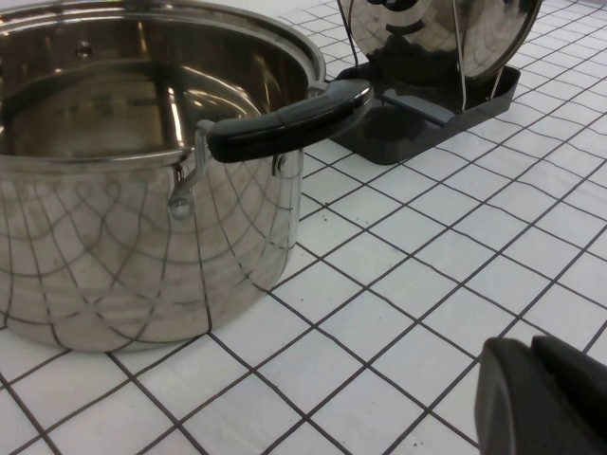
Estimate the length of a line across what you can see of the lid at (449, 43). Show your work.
Physical size: about 15.0 cm
Opposite edges: (357, 43), (522, 43)
Size in the image = 522 - 357 = 165 px
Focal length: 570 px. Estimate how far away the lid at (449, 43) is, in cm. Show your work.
Depth = focal length * physical size / size in the image = 570 * 15.0 / 165 = 51.8 cm
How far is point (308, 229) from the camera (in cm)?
44.0
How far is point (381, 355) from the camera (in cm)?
34.3
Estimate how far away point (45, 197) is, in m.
0.25
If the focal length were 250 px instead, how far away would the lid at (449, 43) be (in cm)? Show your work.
Depth = focal length * physical size / size in the image = 250 * 15.0 / 165 = 22.7 cm
